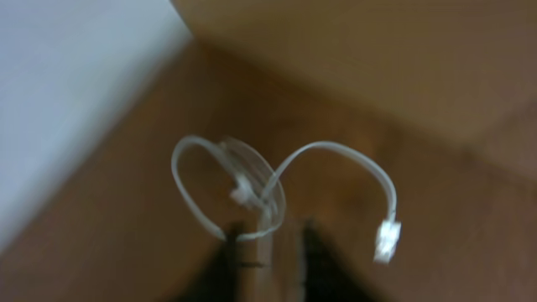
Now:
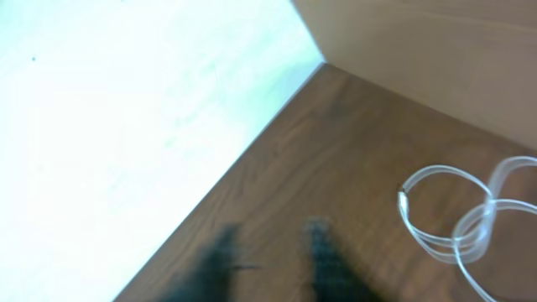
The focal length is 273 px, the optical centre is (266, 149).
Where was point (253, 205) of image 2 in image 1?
[118, 214]
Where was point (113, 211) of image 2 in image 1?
out of view
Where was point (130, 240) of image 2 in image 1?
out of view
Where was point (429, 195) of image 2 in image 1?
[307, 180]
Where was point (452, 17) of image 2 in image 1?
out of view
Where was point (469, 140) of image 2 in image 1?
[338, 123]
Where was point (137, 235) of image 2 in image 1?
out of view
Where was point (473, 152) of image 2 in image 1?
[342, 134]
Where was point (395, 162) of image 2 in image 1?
[274, 149]
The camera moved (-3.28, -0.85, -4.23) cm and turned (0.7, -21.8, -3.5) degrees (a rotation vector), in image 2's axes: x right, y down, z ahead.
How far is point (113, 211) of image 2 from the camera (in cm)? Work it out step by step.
In image 1: out of view, so can't triangulate
Depth by eye ≈ 41.4 cm
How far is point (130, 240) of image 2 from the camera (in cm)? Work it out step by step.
In image 1: out of view, so can't triangulate
Depth by eye ≈ 45.7 cm
